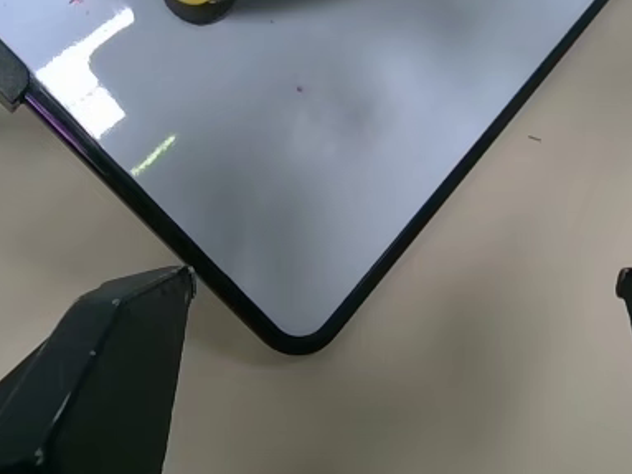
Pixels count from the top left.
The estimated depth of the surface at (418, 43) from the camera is 19.5cm.
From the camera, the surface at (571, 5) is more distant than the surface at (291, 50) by 4.6cm.
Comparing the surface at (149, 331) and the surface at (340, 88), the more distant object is the surface at (340, 88).
